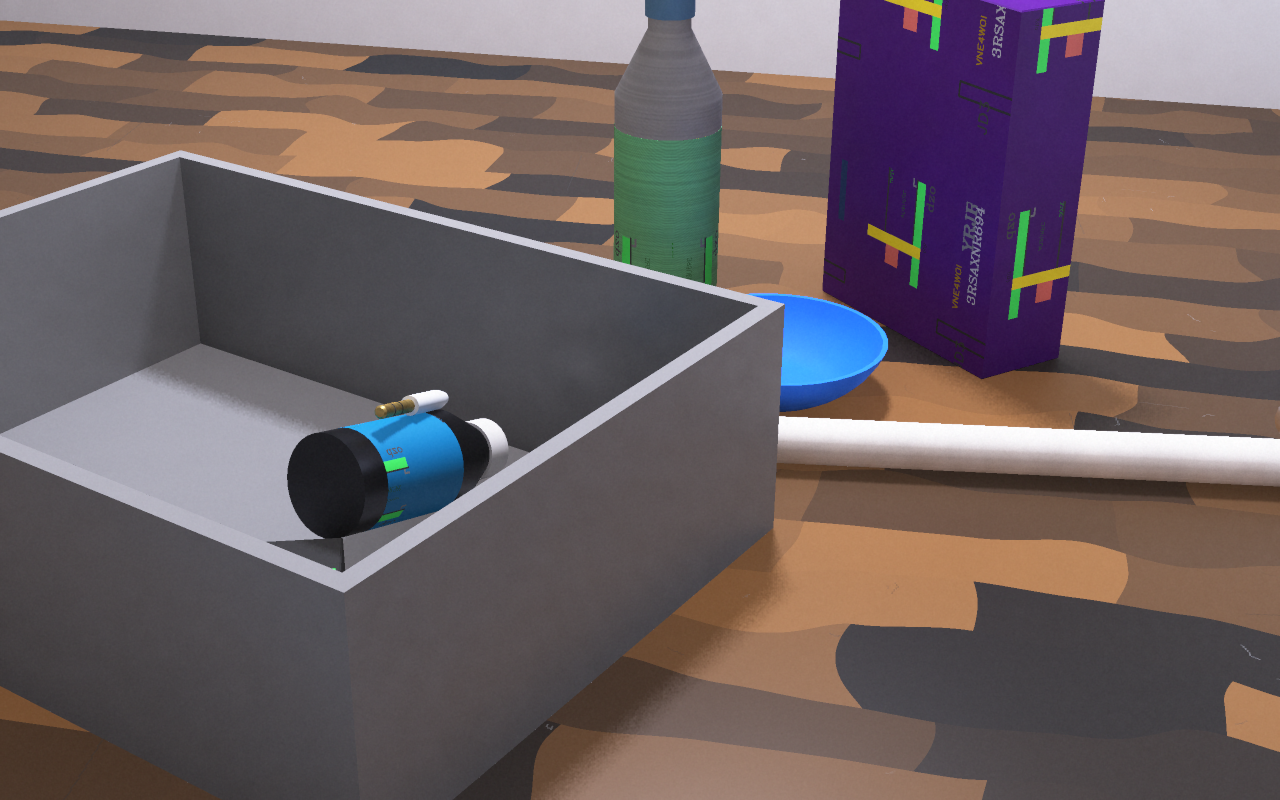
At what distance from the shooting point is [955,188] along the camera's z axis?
0.98 m

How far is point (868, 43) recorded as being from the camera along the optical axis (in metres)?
1.02

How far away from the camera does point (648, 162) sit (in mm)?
1024

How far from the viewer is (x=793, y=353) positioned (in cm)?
101.5

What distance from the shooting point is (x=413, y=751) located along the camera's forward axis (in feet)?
2.05

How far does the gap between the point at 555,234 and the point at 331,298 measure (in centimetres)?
29.1

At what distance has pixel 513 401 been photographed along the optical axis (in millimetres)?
899

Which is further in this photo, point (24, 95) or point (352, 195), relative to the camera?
point (24, 95)

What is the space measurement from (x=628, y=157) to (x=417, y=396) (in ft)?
0.93

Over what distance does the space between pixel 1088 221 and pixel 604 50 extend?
22.12 inches

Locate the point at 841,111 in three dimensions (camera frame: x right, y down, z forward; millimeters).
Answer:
(125, -179, 1059)

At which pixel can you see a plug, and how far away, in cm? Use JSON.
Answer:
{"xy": [413, 404], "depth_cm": 80.2}

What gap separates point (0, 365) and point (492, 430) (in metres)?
0.28

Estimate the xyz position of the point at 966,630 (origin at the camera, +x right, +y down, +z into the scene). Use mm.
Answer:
(146, 103, 764)

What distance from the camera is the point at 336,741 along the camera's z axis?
0.60 metres

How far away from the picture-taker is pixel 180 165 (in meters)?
0.98

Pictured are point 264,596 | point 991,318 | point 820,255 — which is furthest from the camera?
point 820,255

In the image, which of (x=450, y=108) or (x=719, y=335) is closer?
(x=719, y=335)
